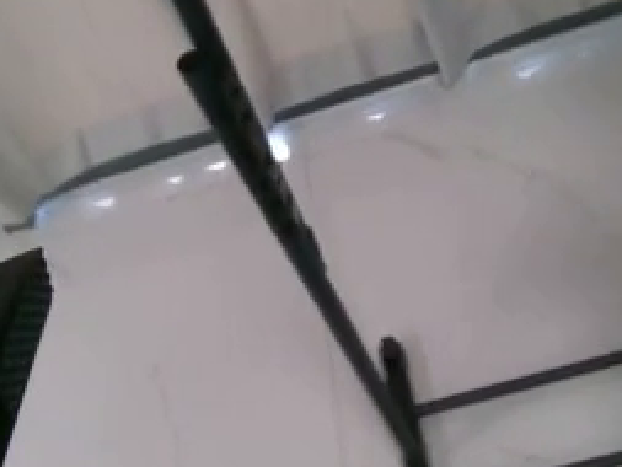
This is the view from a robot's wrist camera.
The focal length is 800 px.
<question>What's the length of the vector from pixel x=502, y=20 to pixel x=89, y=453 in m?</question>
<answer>1.08 m</answer>
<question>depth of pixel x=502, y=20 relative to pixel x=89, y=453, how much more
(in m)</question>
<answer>0.26 m</answer>
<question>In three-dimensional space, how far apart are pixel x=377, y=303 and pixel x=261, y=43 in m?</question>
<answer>0.57 m</answer>
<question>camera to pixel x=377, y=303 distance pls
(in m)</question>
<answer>1.31 m</answer>
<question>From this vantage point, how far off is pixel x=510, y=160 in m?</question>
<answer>1.42 m</answer>
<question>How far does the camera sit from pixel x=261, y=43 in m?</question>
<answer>1.55 m</answer>
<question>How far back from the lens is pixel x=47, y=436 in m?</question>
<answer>1.33 m</answer>
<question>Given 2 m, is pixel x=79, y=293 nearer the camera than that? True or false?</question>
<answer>true</answer>
